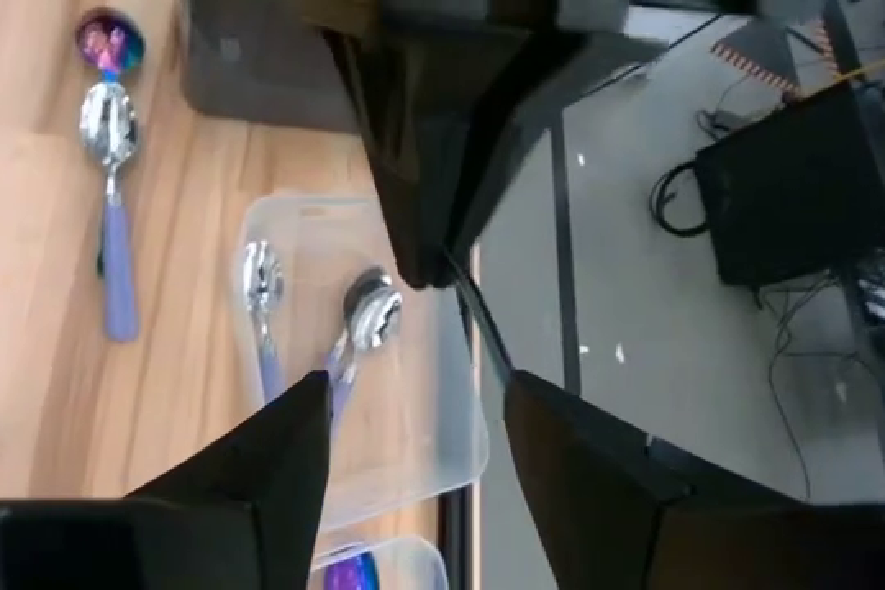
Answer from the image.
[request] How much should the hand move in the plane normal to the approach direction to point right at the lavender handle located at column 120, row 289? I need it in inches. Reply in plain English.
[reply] The sideways and vertical offset from the gripper's axis to the lavender handle located at column 120, row 289 is 7 inches left and 2 inches down.
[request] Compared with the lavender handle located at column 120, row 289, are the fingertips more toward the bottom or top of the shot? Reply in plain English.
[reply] The fingertips are closer to the bottom edge than the lavender handle located at column 120, row 289.
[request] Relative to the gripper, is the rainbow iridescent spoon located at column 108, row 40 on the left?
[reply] yes
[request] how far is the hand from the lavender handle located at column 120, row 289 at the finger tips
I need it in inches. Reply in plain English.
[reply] The distance from the fingertips to the lavender handle located at column 120, row 289 is 11 inches.
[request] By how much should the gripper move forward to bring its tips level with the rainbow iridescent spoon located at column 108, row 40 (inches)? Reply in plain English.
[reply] Depth-wise, along the approach, the rainbow iridescent spoon located at column 108, row 40 lies in front of the fingers by 12 inches.
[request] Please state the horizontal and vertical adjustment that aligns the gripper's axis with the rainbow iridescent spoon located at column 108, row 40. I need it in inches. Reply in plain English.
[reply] The sideways and vertical offset from the gripper's axis to the rainbow iridescent spoon located at column 108, row 40 is 8 inches left and 4 inches up.
